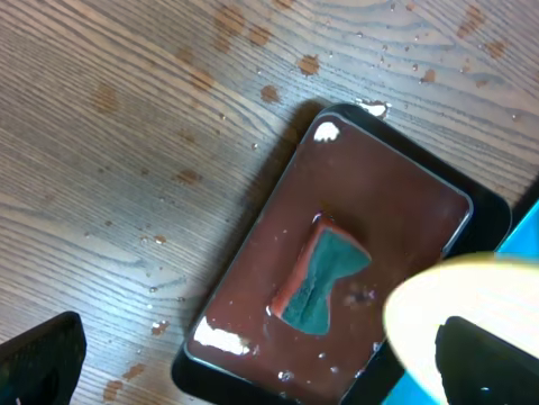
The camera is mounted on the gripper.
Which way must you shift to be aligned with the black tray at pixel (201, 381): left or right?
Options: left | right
left
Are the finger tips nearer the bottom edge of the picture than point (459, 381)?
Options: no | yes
no
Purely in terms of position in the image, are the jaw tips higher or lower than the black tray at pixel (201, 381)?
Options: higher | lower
higher
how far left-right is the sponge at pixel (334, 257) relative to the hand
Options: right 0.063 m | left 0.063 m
right 0.063 m
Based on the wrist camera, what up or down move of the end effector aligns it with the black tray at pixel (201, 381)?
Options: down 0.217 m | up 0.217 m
down 0.217 m
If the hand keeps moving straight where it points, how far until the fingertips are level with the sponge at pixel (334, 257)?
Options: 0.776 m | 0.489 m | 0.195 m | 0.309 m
0.195 m
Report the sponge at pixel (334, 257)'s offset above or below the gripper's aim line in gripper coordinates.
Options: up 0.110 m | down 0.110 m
down 0.110 m
